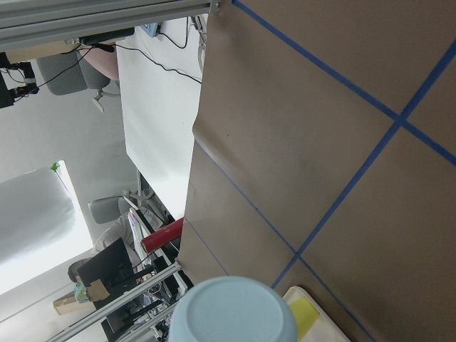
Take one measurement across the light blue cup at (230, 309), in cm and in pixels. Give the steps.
Physical size ≈ 5.6 cm
Edges: (175, 309), (290, 309)
Size in the image = 290 - 175 = 115 px
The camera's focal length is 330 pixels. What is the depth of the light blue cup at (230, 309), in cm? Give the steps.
Distance = focal length * physical size / size in the image = 330 * 5.6 / 115 = 16.1 cm
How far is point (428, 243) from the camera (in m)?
0.46
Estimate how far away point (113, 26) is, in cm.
49.3
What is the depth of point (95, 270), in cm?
204.2
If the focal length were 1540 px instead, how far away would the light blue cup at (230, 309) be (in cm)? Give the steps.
Distance = focal length * physical size / size in the image = 1540 * 5.6 / 115 = 75.0 cm
